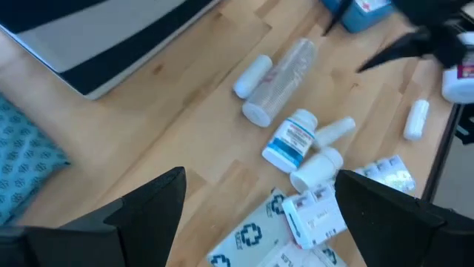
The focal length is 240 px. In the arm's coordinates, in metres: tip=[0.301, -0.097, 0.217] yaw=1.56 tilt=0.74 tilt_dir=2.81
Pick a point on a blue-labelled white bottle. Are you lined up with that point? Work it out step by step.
Blue-labelled white bottle: pixel (292, 141)
Going straight down, the gripper lands at: (201, 207)
Gap right in the image ~ 0.113 m
Gap up in the image ~ 0.085 m
Image right, in the arm's axes = (cos(yaw), sin(yaw)) = (cos(1.56), sin(1.56)) = (0.011, 1.000)
Image up, in the arm's axes = (-sin(yaw), cos(yaw)) = (-1.000, 0.011)
Move = gap right * image right + gap up * image up = 0.113 * (0.011, 1.000) + 0.085 * (-1.000, 0.011) = (-0.084, 0.114) m
New position = tip + move = (0.301, -0.097) + (-0.084, 0.114) = (0.217, 0.017) m
Length of the move = sqrt((-0.084)**2 + 0.114**2) = 0.142 m
Lined up (within 0.02 m)? 0.142 >= 0.02, so no
